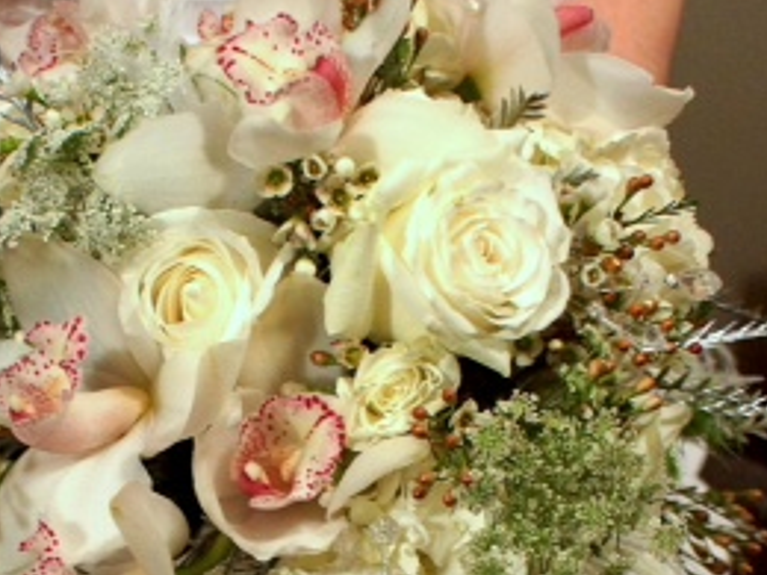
Operator: Let me know the depth of the orchid petal at pixel <63, 502>.
Robot: ~725 mm
Operator: Give the depth of the white cymbidium orchid at pixel <261, 89> relative to the camera.
Robot: ~729 mm
Operator: Compute the norm of the vector from the white rose at pixel <449, 234> to the bridal bouquet at pixel <222, 549>.
Robot: ~129 mm
Operator: is the camera less than 1700 mm away from the white rose at pixel <449, 234>
Robot: Yes
Operator: What is the direct line distance between the white cymbidium orchid at pixel <261, 89> and the orchid petal at pixel <63, 502>?
Robot: ~151 mm
Operator: dist the spot at pixel <376, 364> to the spot at pixel <169, 143>?
Robot: ~101 mm
